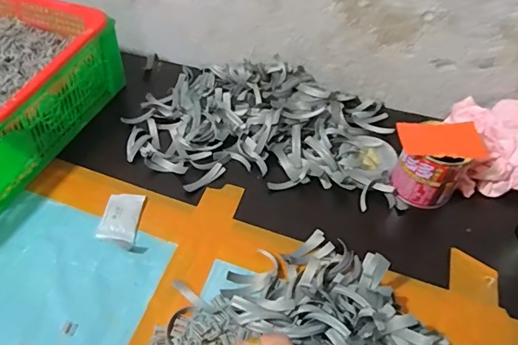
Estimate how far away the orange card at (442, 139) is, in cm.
46.3
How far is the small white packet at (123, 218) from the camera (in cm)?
48.3
